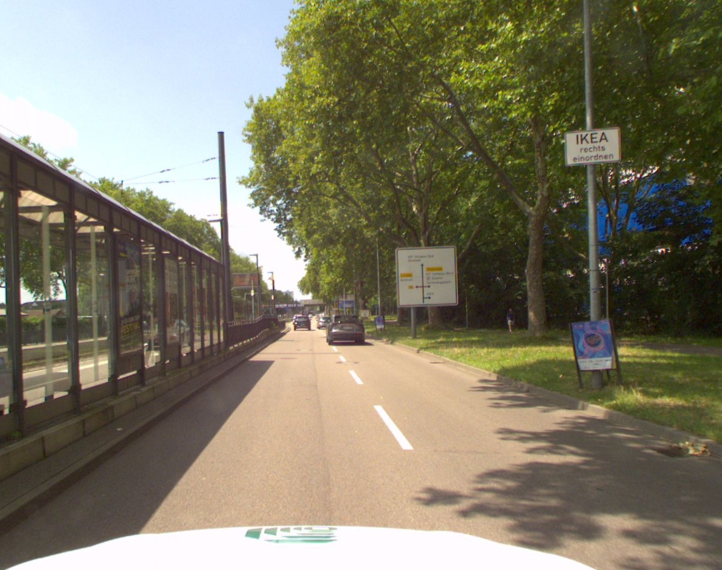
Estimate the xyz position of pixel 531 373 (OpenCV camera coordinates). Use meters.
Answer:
(3.44, 1.86, 12.44)

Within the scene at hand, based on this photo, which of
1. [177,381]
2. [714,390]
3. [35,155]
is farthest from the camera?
[177,381]

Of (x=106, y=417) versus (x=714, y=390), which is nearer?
(x=106, y=417)

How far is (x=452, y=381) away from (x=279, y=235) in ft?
90.9

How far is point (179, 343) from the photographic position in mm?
11760

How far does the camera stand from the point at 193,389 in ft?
34.0

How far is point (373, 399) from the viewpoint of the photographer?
33.6 ft

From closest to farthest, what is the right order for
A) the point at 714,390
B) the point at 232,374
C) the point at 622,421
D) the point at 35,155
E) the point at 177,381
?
the point at 35,155
the point at 622,421
the point at 714,390
the point at 177,381
the point at 232,374

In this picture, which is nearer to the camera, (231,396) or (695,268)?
(231,396)

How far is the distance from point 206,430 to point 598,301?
115 feet

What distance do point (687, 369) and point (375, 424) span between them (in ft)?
25.6

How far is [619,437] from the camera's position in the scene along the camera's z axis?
23.8ft

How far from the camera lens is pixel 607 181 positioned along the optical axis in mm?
44383

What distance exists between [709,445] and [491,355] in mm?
10805

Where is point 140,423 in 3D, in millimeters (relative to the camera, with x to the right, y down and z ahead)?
(-2903, 1781, 6975)

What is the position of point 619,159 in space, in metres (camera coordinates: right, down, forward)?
(4.39, -2.15, 10.79)

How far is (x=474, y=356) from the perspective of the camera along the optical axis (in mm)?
17558

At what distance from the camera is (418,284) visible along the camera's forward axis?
1254 inches

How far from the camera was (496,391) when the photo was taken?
1137 cm

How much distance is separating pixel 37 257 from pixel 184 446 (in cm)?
4757

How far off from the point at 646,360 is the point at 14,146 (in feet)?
46.0

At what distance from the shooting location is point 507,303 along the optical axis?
2113 inches

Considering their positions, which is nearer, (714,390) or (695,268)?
(714,390)
